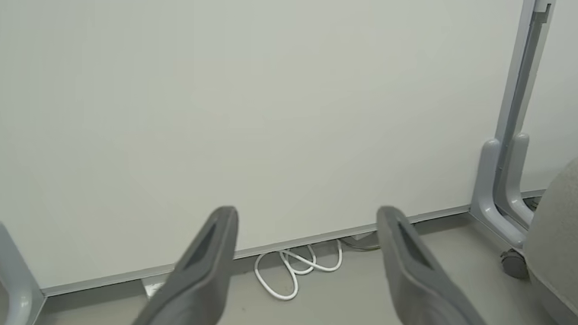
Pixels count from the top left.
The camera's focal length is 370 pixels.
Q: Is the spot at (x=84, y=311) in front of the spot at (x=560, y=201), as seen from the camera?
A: no
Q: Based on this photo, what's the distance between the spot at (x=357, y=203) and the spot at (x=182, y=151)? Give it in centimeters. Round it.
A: Somewhere around 36 cm.
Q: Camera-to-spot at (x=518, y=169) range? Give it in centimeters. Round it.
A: Roughly 82 cm from the viewpoint.
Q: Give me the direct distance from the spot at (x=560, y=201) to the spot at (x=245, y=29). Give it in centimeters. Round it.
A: Estimated: 55 cm.
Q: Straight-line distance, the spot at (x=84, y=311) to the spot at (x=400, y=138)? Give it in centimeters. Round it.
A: They're about 72 cm apart.
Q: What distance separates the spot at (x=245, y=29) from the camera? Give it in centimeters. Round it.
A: Estimated at 59 cm.
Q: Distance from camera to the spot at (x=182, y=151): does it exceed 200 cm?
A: no
